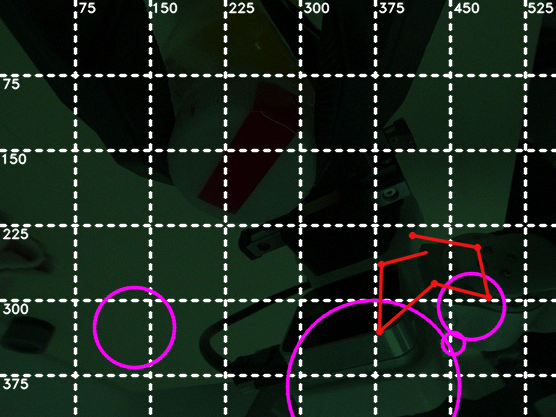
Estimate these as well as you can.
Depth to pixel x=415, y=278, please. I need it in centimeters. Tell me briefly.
The camera is separated from pixel x=415, y=278 by 13.9 centimetres.
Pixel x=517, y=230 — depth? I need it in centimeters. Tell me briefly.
Pixel x=517, y=230 sits 22.0 centimetres from the camera.
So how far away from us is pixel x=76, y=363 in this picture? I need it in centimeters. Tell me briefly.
Pixel x=76, y=363 has a depth from the camera of 65.8 centimetres.
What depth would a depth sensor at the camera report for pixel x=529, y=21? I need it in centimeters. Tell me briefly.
From the viewpoint of this photo, pixel x=529, y=21 is 21.6 centimetres away.
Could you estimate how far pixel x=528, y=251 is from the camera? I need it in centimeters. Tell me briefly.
Pixel x=528, y=251 is at a depth of 20.3 centimetres.
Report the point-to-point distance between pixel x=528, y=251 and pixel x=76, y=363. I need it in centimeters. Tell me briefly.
The distance of pixel x=528, y=251 from pixel x=76, y=363 is about 76.0 centimetres.
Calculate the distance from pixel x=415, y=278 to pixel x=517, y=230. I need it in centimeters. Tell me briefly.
As the crow flies, pixel x=415, y=278 to pixel x=517, y=230 is 12.7 centimetres.
